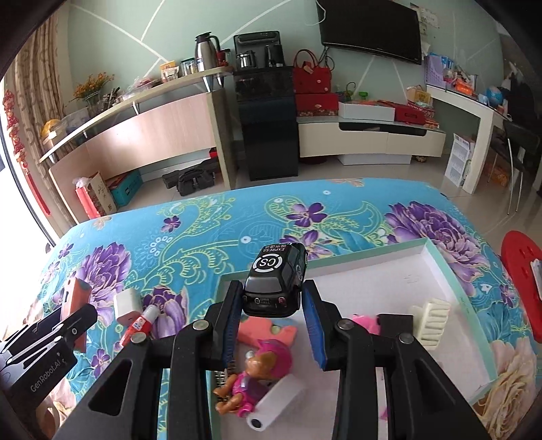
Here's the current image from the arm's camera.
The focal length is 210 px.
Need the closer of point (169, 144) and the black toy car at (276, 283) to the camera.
black toy car at (276, 283)
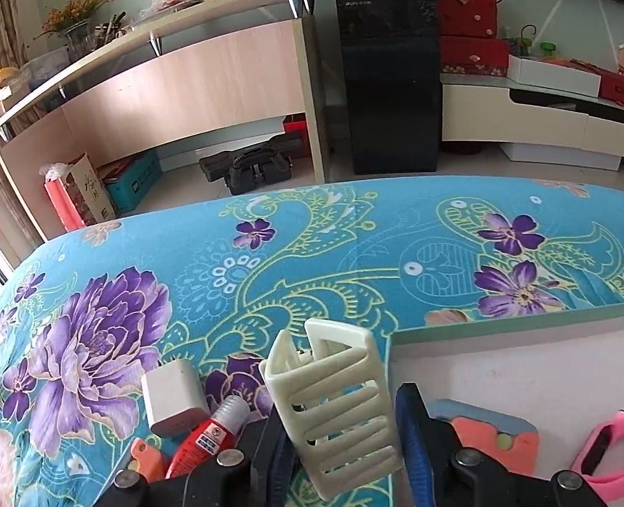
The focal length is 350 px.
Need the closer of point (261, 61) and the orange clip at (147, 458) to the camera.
orange clip at (147, 458)
